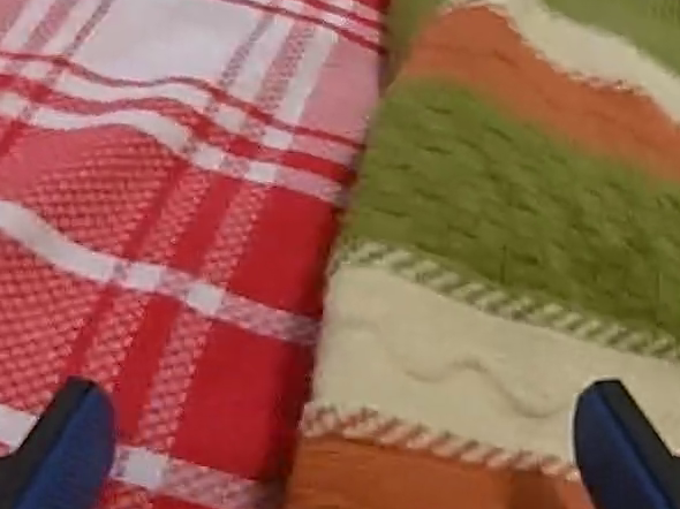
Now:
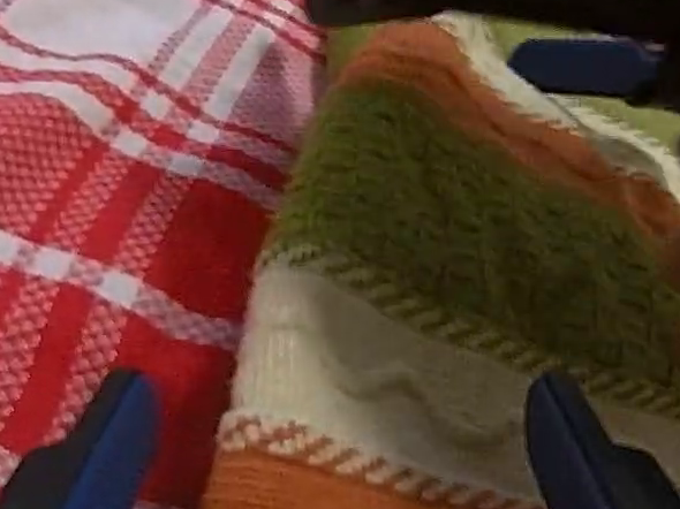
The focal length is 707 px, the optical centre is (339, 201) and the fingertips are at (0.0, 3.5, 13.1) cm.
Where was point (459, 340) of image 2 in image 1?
[523, 316]
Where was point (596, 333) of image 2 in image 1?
[658, 299]
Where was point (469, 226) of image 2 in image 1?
[529, 207]
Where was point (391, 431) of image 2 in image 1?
[457, 407]
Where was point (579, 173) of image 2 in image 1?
[641, 140]
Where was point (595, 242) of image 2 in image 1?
[656, 211]
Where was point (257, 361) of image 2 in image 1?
[331, 355]
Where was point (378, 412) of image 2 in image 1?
[445, 391]
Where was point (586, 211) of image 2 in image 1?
[646, 180]
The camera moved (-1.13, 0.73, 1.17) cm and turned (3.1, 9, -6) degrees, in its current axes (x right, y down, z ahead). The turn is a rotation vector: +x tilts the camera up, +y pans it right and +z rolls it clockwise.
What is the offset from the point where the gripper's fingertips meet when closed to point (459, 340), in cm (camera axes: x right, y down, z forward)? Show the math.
Same point in image 1: (523, 316)
Lens distortion: small
Corrected for the turn = (523, 316) rotated by (-3.1, -9, 6) degrees = (395, 365)
Disparity in x = 395 − 459 = -64 px
Pixels from centre = 395 − 339 = 56 px
Depth = (focal length × move right − pixels from centre × move ahead) / disparity = (707 × (-1.13) − 56 × 1.17) / (-64) = (-798.91 − 65.52) / (-64) = -864.43 / (-64) = 13.5 cm
Right of the camera = (x − centre x) × depth / focal length = (459 − 339) × 13.5 / 707 = 2.3 cm
Down from the camera = (y − centre y) × depth / focal length = (340 − 201) × 13.5 / 707 = 2.7 cm
From the fingertips = (right, down, depth) − fingertips = (2.3, 2.7, 13.5) − (0.0, 3.5, 13.1) = (2.3, -0.8, 0.4) cm
Between the fingers? maybe
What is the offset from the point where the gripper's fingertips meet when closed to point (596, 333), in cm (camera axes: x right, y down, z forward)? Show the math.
Same point in image 1: (658, 299)
Lens distortion: too large to triangulate
Depth ≈ 15.5 cm
Right of the camera ≈ 6.0 cm
Down from the camera ≈ 3.1 cm
From the fingertips = (right, down, depth) − fingertips = (6.0, 3.1, 15.5) − (0.0, 3.5, 13.1) = (6.0, -0.4, 2.4) cm
Between the fingers? no
